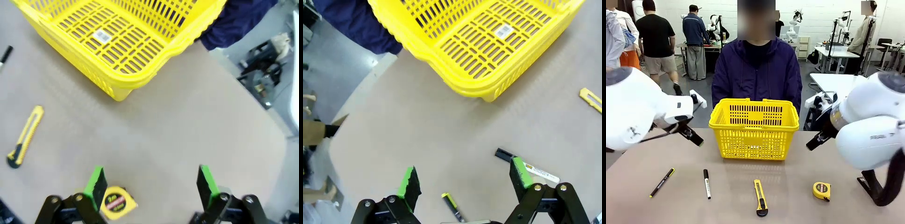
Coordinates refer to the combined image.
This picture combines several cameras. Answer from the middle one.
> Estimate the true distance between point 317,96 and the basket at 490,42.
About 257.8cm.
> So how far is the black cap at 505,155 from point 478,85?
About 19.4cm.
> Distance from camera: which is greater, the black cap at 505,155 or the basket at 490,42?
The basket.
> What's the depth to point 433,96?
About 35.4cm.
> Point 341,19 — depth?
About 39.7cm.
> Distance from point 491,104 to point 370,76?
About 163.3cm.
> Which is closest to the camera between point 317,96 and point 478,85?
Point 478,85.
